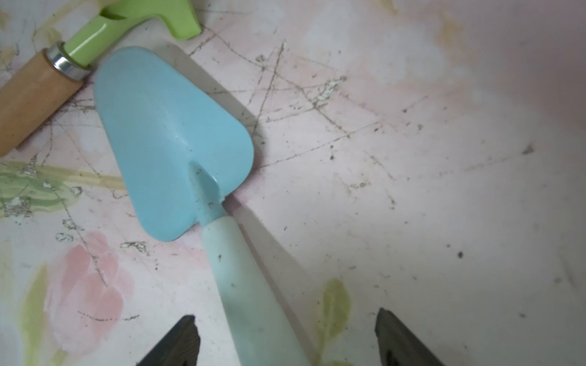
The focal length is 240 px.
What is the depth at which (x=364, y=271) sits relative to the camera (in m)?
0.106

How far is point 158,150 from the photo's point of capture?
12.4cm

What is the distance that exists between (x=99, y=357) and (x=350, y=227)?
16.4cm

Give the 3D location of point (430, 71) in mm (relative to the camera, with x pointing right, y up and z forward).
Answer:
(57, 44, 105)

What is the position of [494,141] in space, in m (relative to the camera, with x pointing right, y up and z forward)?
(0.079, 0.015, 0.098)

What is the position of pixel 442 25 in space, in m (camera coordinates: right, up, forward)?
(0.062, 0.061, 0.105)

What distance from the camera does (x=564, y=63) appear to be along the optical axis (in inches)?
3.73

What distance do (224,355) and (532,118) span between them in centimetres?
16.4

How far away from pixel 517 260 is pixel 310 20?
0.129 meters

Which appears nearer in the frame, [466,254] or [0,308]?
[466,254]

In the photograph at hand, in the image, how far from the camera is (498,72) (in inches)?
3.92

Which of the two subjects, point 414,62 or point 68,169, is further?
point 68,169

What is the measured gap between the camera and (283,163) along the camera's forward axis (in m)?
0.118

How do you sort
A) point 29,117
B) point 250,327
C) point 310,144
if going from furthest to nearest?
point 29,117 > point 310,144 > point 250,327

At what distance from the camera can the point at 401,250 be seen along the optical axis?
10.3cm

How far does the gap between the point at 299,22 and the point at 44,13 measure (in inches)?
7.22

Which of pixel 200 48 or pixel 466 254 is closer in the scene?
pixel 466 254

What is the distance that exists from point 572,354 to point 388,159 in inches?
3.56

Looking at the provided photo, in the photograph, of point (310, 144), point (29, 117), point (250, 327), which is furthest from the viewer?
point (29, 117)

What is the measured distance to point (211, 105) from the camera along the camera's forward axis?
0.115 m

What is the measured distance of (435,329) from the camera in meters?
0.099

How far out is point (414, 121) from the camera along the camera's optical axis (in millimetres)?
105

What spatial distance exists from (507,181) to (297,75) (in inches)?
3.79
